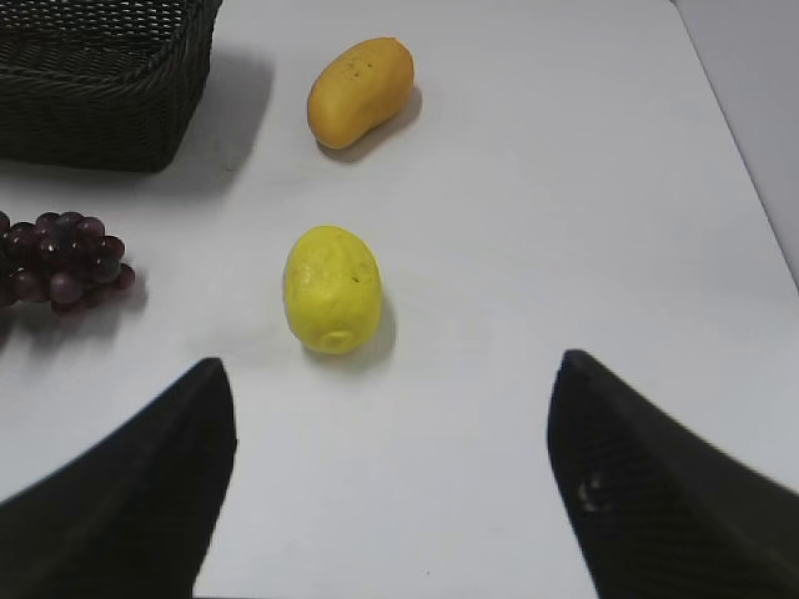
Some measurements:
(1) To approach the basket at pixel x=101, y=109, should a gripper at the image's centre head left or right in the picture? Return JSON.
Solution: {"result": "left"}
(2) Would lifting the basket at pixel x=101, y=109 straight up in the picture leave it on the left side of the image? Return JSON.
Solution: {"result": "yes"}
